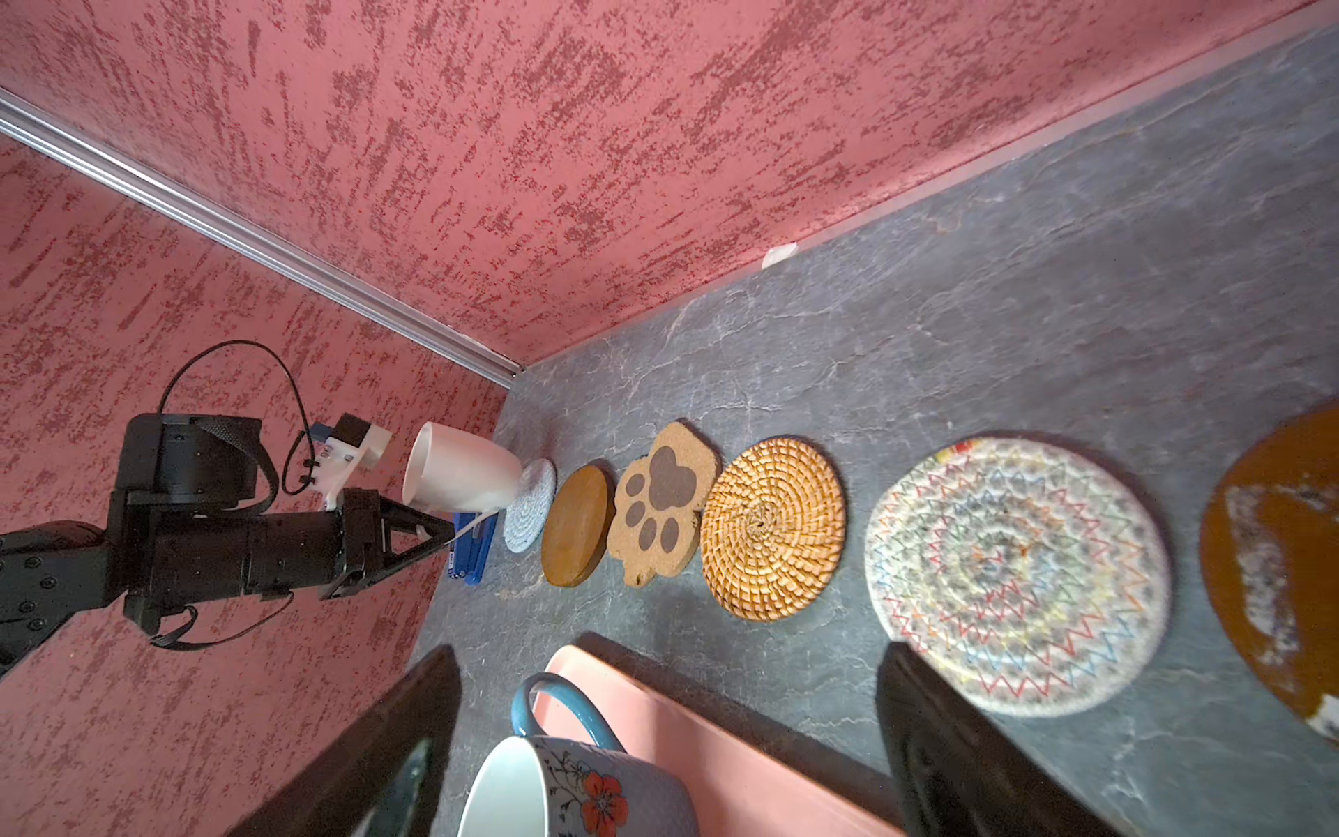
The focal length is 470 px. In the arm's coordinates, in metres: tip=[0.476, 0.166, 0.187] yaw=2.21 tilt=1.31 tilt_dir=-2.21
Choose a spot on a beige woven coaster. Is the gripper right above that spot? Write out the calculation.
Beige woven coaster: at (774, 515)
Spot straight below the gripper: (978, 751)
Offset right in the picture ≈ -0.066 m
Offset up in the picture ≈ 0.119 m
Picture right, in the arm's axes = (cos(yaw), sin(yaw)) = (cos(2.21), sin(2.21)) = (-0.597, 0.803)
Picture up, in the arm's axes = (-sin(yaw), cos(yaw)) = (-0.803, -0.597)
Move = offset right × picture right + offset up × picture up = -0.066 × (-0.597, 0.803) + 0.119 × (-0.803, -0.597) = (-0.056, -0.124) m
Goal = tip + move = (0.476, 0.166) + (-0.056, -0.124) = (0.420, 0.042) m
Distance to move = √((-0.056)² + (-0.124)²) = 0.136 m
Lined up (within 0.02 m)? 0.136 ≥ 0.02, so no
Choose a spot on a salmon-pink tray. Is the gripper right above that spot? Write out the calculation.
Salmon-pink tray: at (750, 797)
Spot straight below the gripper: (978, 751)
Offset right in the picture ≈ -0.112 m
Offset up in the picture ≈ -0.009 m
Picture right, in the arm's axes = (cos(yaw), sin(yaw)) = (cos(2.21), sin(2.21)) = (-0.597, 0.803)
Picture up, in the arm's axes = (-sin(yaw), cos(yaw)) = (-0.803, -0.597)
Move = offset right × picture right + offset up × picture up = -0.112 × (-0.597, 0.803) + (-0.009) × (-0.803, -0.597) = (0.074, -0.085) m
Goal = tip + move = (0.476, 0.166) + (0.074, -0.085) = (0.550, 0.081) m
Distance to move = √(0.074² + (-0.085)²) = 0.113 m
Lined up (within 0.02 m)? 0.113 ≥ 0.02, so no
